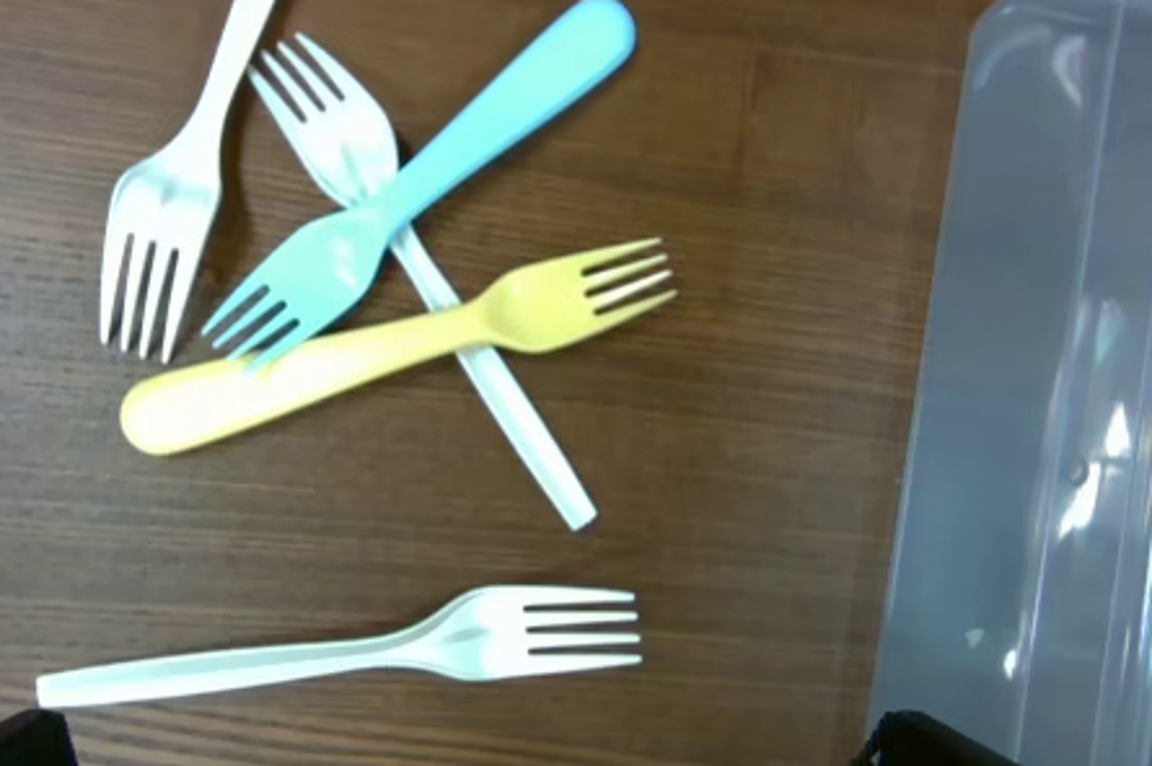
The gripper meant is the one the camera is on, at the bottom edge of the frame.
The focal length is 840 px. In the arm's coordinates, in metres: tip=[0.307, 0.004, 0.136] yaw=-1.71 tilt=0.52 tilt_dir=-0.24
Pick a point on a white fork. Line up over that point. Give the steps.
White fork: pixel (487, 635)
Going straight down, the gripper lands at: (445, 604)
Error right in the image ~ 0.011 m
Error up in the image ~ -0.009 m
Image right, in the arm's axes = (cos(yaw), sin(yaw)) = (cos(-1.71), sin(-1.71)) = (-0.139, -0.990)
Image up, in the arm's axes = (-sin(yaw), cos(yaw)) = (0.990, -0.139)
Move = error right * image right + error up * image up = 0.011 * (-0.139, -0.990) + (-0.009) * (0.990, -0.139) = (-0.010, -0.010) m
Target = tip + move = (0.307, 0.004) + (-0.010, -0.010) = (0.297, -0.006) m
Distance to move = sqrt((-0.010)**2 + (-0.010)**2) = 0.014 m
Lined up before the move (within 0.02 m)? 0.014 < 0.02, so yes
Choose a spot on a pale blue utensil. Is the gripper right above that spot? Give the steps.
Pale blue utensil: pixel (309, 283)
Going straight down, the gripper lands at: (445, 604)
Error right in the image ~ -0.039 m
Error up in the image ~ 0.088 m
Image right, in the arm's axes = (cos(yaw), sin(yaw)) = (cos(-1.71), sin(-1.71)) = (-0.139, -0.990)
Image up, in the arm's axes = (-sin(yaw), cos(yaw)) = (0.990, -0.139)
Move = error right * image right + error up * image up = -0.039 * (-0.139, -0.990) + 0.088 * (0.990, -0.139) = (0.093, 0.026) m
Target = tip + move = (0.307, 0.004) + (0.093, 0.026) = (0.400, 0.030) m
Distance to move = sqrt(0.093**2 + 0.026**2) = 0.097 m
Lined up (within 0.02 m)? 0.097 >= 0.02, so no
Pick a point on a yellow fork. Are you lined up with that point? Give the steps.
Yellow fork: pixel (539, 311)
Going straight down, the gripper lands at: (445, 604)
Error right in the image ~ 0.026 m
Error up in the image ~ 0.083 m
Image right, in the arm's axes = (cos(yaw), sin(yaw)) = (cos(-1.71), sin(-1.71)) = (-0.139, -0.990)
Image up, in the arm's axes = (-sin(yaw), cos(yaw)) = (0.990, -0.139)
Move = error right * image right + error up * image up = 0.026 * (-0.139, -0.990) + 0.083 * (0.990, -0.139) = (0.079, -0.037) m
Target = tip + move = (0.307, 0.004) + (0.079, -0.037) = (0.386, -0.033) m
Distance to move = sqrt(0.079**2 + (-0.037)**2) = 0.087 m
Lined up (within 0.02 m)? 0.087 >= 0.02, so no
